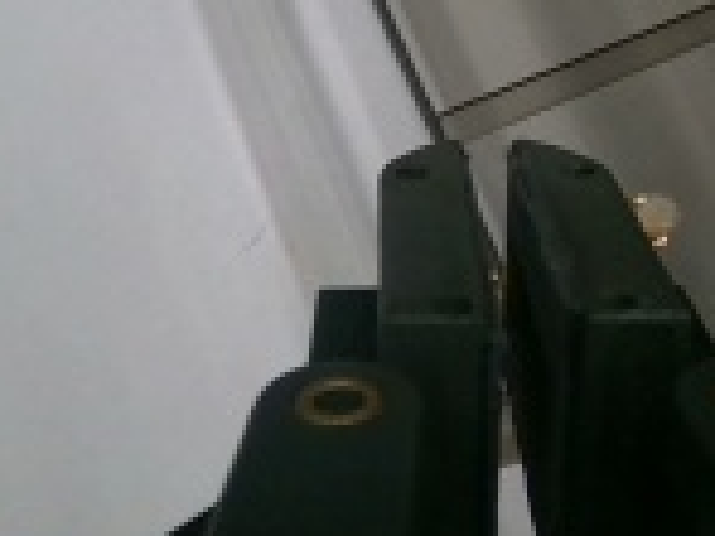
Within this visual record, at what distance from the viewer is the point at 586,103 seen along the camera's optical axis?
0.21 metres

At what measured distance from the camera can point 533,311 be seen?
84 mm

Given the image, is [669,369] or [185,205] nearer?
[669,369]

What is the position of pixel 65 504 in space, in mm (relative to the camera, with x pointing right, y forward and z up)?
(-54, 203, -43)

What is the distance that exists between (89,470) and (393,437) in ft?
0.49

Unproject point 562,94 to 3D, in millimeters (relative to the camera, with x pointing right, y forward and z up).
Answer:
(43, 214, 36)

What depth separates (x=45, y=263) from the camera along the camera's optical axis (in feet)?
0.69

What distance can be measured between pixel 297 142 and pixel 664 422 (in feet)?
0.49

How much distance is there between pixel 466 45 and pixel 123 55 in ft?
0.24

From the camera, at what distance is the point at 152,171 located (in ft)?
0.70

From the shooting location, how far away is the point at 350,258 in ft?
0.69

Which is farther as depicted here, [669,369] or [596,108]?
[596,108]

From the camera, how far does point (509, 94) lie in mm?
215

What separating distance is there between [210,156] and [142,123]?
1.6 centimetres

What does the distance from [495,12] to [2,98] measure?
0.10m

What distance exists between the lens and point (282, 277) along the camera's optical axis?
20.9 centimetres

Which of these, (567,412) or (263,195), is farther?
(263,195)

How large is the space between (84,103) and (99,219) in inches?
1.00

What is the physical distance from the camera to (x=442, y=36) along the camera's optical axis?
0.715ft

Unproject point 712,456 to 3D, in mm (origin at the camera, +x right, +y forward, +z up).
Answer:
(22, 64, -11)

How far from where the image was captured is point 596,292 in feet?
0.24
